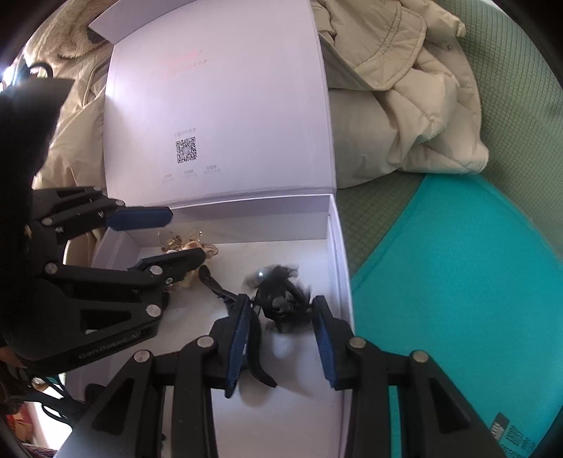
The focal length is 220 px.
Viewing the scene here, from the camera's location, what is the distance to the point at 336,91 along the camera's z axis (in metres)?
0.171

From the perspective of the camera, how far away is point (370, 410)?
0.044 meters

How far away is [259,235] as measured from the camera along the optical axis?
0.648 feet

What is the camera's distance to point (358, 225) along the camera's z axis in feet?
0.670

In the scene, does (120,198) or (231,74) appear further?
(120,198)

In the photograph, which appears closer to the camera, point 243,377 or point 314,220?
point 243,377

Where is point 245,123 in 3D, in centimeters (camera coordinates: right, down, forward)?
(-2.5, -8.8, 14.0)

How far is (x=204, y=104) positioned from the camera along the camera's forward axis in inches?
5.40

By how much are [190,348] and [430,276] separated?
195 millimetres

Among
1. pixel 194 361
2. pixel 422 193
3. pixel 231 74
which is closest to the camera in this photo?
pixel 194 361

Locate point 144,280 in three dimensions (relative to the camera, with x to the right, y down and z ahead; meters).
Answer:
(-0.070, 0.019, 0.095)

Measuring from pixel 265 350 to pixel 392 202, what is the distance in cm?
19.6

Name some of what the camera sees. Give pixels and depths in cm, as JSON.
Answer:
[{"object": "black bow clip", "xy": [281, 299], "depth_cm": 11.7}]

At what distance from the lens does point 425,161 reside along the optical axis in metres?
0.214

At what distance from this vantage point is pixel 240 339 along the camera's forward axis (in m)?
0.088

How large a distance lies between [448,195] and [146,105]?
0.349 meters

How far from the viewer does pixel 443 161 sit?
0.203 m

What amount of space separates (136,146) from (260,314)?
0.620 ft
